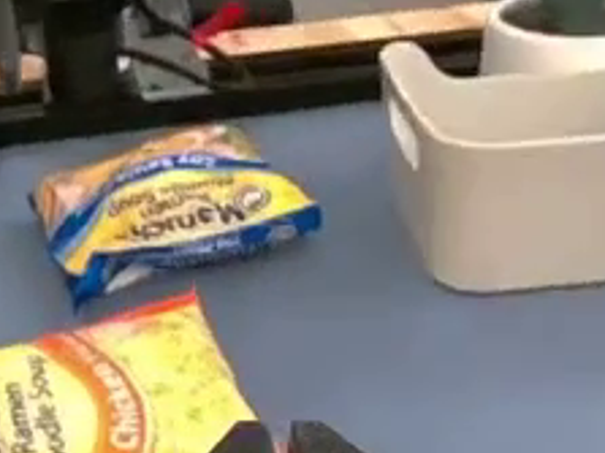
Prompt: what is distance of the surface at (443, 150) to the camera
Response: 39.4 cm

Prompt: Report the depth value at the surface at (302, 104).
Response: 63.3 cm

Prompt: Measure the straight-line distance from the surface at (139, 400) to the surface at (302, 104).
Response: 36.3 cm

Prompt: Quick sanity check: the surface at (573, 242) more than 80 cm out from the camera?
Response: nope

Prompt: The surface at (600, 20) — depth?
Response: 54.8 cm

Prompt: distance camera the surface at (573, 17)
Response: 54.7 cm

